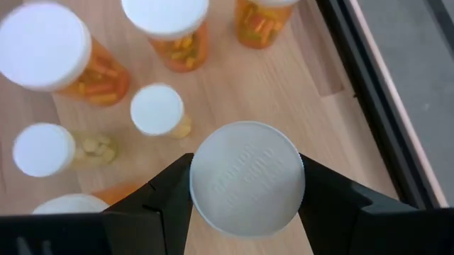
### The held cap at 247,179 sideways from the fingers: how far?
0.1 inches to the left

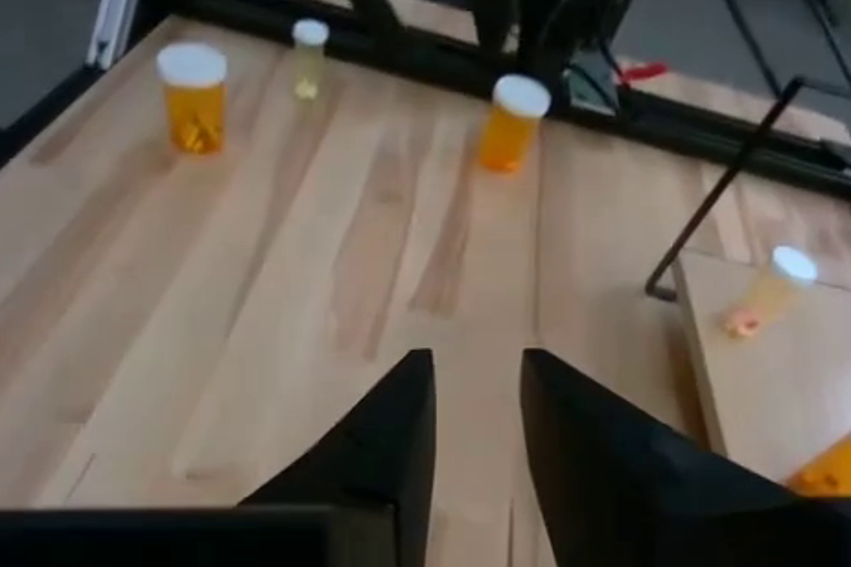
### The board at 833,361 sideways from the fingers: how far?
9.6 inches to the right

